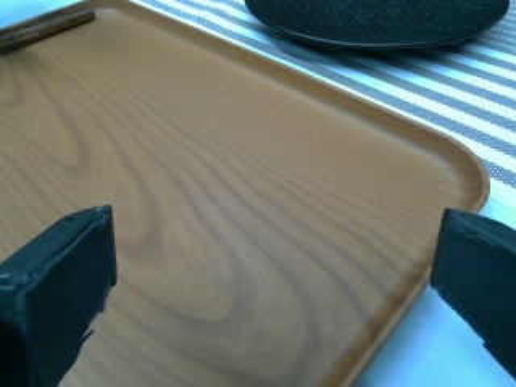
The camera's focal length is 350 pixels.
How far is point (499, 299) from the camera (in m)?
0.07
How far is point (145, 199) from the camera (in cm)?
18.0
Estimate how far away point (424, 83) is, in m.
0.24
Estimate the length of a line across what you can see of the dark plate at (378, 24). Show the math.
Actual size ≈ 16.1 cm
Edges: (265, 24), (495, 24)
Size in the image = 495 - 265 = 230 px
